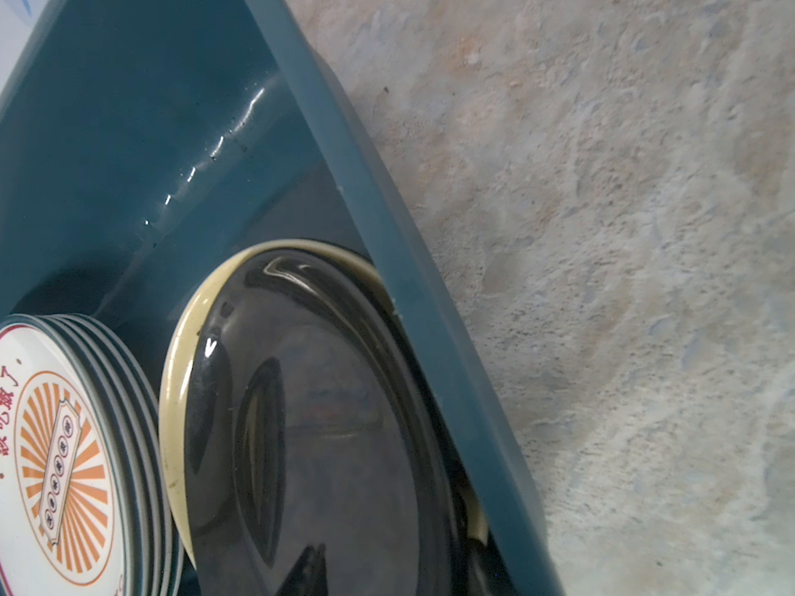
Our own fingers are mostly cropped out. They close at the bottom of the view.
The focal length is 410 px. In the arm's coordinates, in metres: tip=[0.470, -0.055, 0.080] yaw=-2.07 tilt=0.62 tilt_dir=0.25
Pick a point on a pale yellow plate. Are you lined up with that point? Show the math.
Pale yellow plate: pixel (173, 376)
Spot straight below the gripper: (484, 475)
Gap right in the picture ≈ -0.102 m
Gap up in the picture ≈ 0.034 m
Picture right, in the arm's axes = (cos(yaw), sin(yaw)) = (cos(-2.07), sin(-2.07)) = (-0.479, -0.878)
Picture up, in the arm's axes = (-sin(yaw), cos(yaw)) = (0.878, -0.479)
Move = gap right × picture right + gap up × picture up = -0.102 × (-0.479, -0.878) + 0.034 × (0.878, -0.479) = (0.079, 0.073) m
New position = tip + move = (0.470, -0.055) + (0.079, 0.073) = (0.549, 0.018) m
Length of the move = √(0.079² + 0.073²) = 0.108 m
Lined up (within 0.02 m)? 0.108 ≥ 0.02, so no
